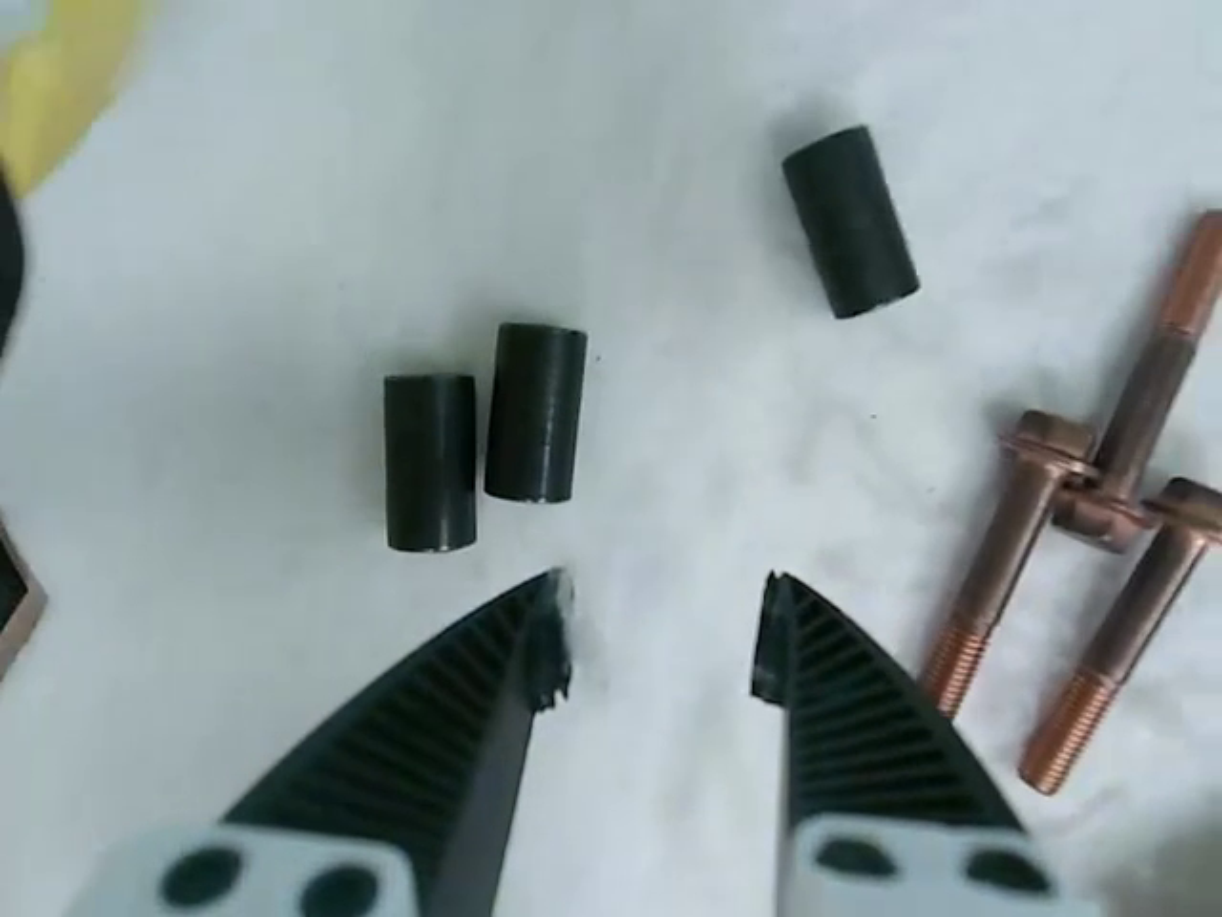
gripper aperture needed for the lone sleeve at [850, 220]? Use cm. -> Roughly 1.7 cm
What's the distance from my viewpoint to the lone sleeve at [850, 220]? Use cm. -> Roughly 16.6 cm
I need the length of the lone sleeve at [850, 220]. Use cm. -> Roughly 3.4 cm
